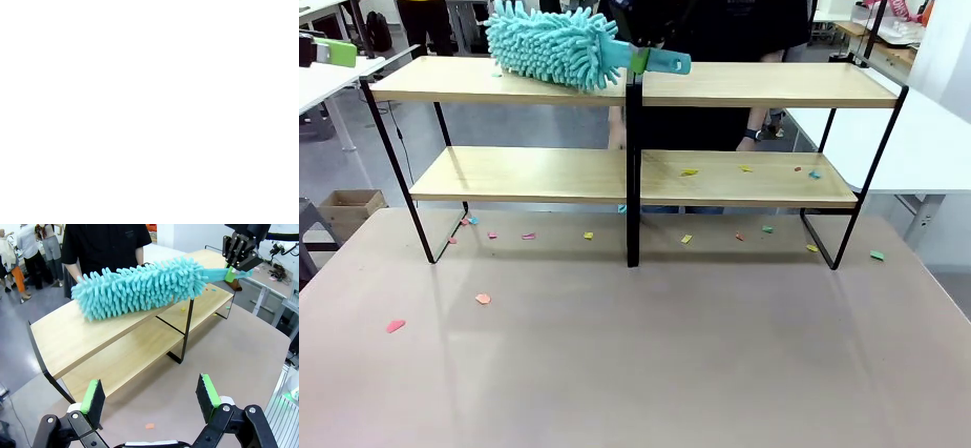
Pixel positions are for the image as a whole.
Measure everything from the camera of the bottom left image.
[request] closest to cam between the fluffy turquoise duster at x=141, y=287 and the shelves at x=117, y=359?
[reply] fluffy turquoise duster
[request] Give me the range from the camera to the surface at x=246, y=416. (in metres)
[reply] 0.083
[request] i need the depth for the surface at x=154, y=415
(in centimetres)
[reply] 53.5
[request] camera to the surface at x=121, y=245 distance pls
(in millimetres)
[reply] 756
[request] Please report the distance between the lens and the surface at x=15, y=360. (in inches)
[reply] 66.3
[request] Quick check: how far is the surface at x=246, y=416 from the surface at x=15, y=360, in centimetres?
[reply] 239.9
